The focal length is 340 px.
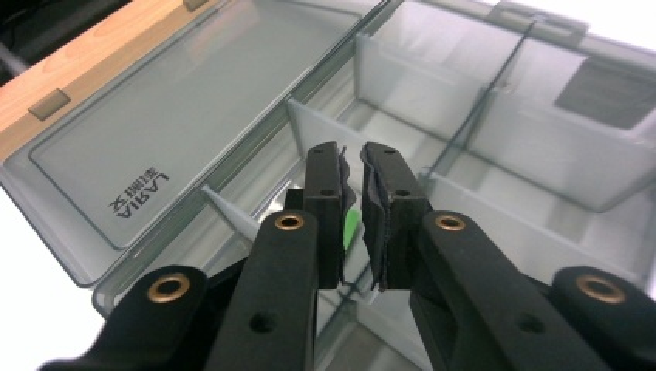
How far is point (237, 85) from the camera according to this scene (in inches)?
7.92

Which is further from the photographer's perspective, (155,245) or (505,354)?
(155,245)

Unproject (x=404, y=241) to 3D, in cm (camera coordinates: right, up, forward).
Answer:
(1.8, -1.3, 8.0)

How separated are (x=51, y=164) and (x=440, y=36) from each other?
0.720 feet

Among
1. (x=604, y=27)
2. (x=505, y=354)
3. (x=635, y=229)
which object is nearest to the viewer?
(x=505, y=354)

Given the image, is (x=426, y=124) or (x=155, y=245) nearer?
(x=155, y=245)

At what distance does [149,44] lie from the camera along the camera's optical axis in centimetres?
22.3

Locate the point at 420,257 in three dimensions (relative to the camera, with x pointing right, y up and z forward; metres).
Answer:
(0.021, -0.016, 0.077)

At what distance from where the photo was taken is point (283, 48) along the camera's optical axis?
214 millimetres

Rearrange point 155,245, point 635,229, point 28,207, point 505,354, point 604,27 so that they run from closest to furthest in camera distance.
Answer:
1. point 505,354
2. point 155,245
3. point 635,229
4. point 28,207
5. point 604,27

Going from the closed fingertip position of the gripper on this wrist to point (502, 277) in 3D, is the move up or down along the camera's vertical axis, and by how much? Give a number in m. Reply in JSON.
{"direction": "down", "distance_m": 0.021}

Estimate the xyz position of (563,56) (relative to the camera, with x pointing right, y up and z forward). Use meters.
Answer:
(0.107, 0.059, 0.151)

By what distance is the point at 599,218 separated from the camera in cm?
14.6

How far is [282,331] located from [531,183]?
0.149 meters

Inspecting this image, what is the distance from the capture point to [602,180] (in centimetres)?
13.2

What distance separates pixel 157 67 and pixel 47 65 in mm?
119

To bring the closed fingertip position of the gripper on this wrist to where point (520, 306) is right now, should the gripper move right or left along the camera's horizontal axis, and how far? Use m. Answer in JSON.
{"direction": "right", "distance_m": 0.026}

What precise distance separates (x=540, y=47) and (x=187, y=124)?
0.601ft

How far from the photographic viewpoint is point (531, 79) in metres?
0.167

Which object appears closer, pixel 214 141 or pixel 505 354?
pixel 505 354

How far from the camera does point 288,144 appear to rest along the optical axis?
17.4cm

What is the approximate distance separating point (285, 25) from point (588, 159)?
0.190m

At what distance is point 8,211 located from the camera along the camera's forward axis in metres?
0.172

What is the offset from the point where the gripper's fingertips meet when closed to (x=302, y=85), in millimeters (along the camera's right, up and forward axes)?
(-16, 38, 34)

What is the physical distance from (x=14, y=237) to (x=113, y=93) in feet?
0.311

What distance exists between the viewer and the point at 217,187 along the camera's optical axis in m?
0.125

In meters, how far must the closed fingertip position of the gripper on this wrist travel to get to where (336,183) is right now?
0.023
